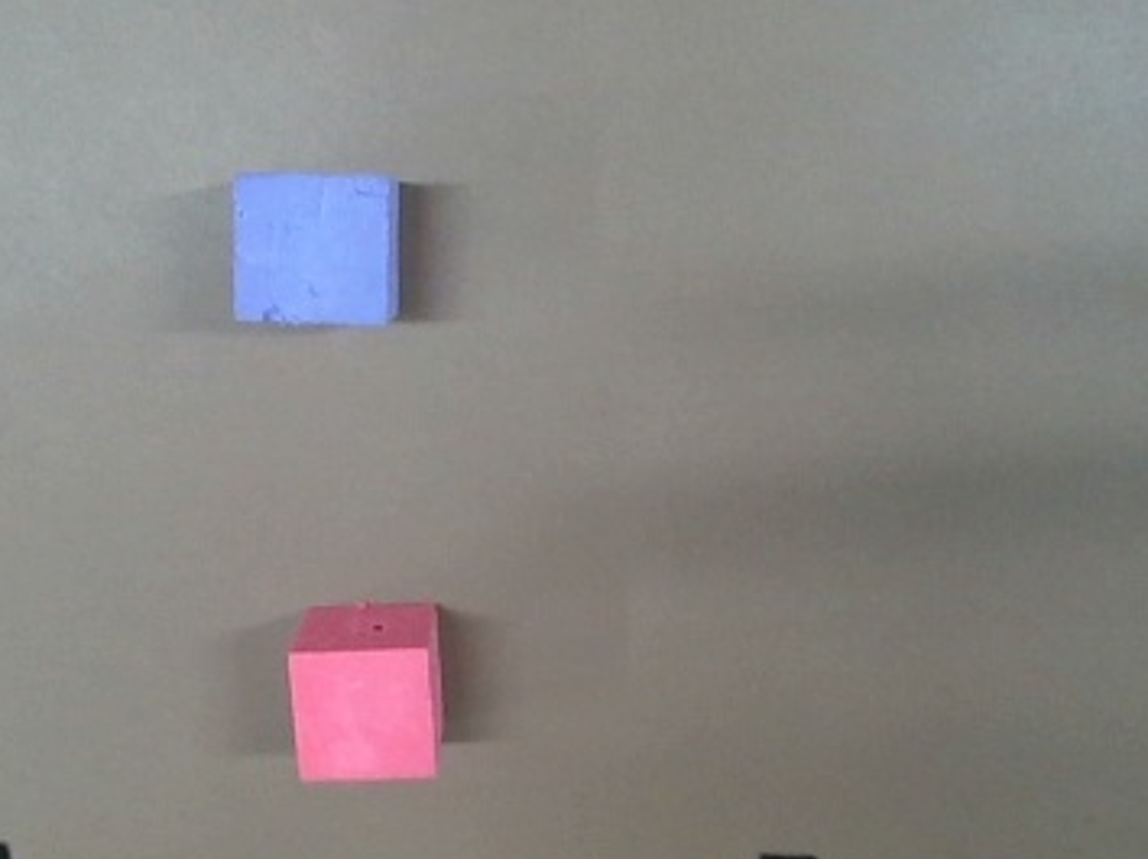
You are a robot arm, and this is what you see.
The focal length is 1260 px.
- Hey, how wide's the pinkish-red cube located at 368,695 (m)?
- Around 0.065 metres across.
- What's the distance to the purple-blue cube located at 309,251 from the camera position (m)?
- It's about 0.497 metres away.
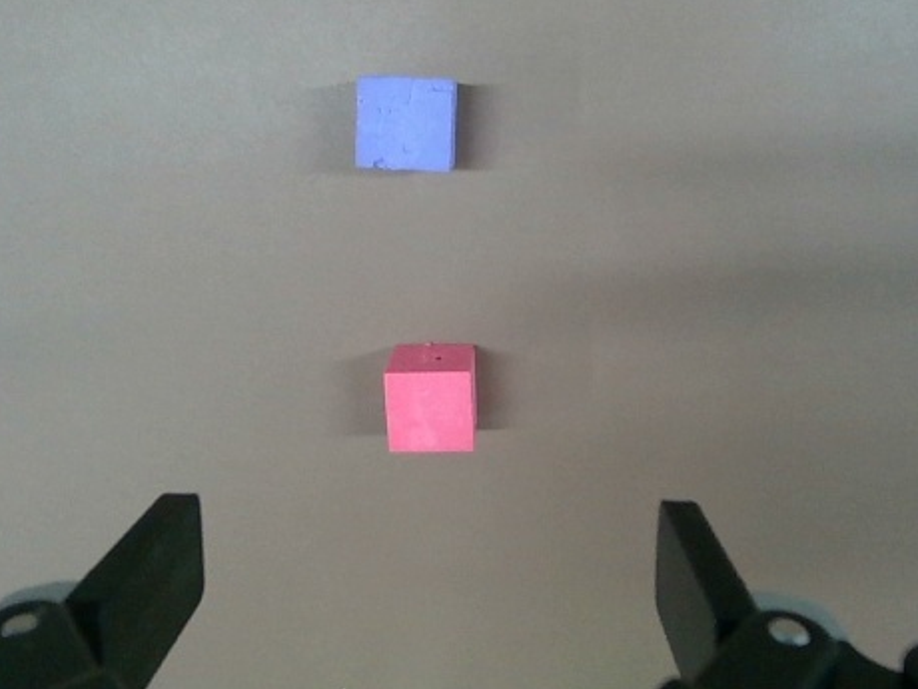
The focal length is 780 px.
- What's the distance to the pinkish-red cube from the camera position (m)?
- It's about 0.533 metres away.
